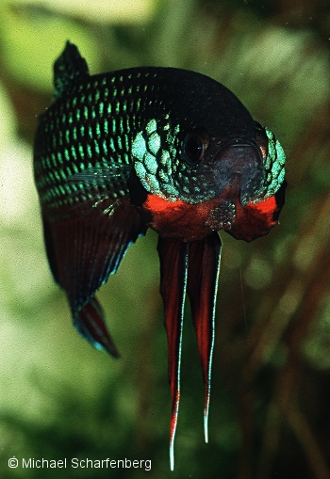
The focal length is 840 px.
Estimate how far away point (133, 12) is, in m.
0.097
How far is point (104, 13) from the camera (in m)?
0.097
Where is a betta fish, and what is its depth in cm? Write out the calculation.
Location: (151, 184)
Edges: (132, 68), (170, 459)
Apparent size = √((170 − 132)² + (459 − 68)²) = 393 px
True size ≈ 3.7 cm
Depth = focal length × true size / apparent size = 840 × 3.7 / 393 = 7.9 cm
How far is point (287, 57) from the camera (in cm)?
9.9
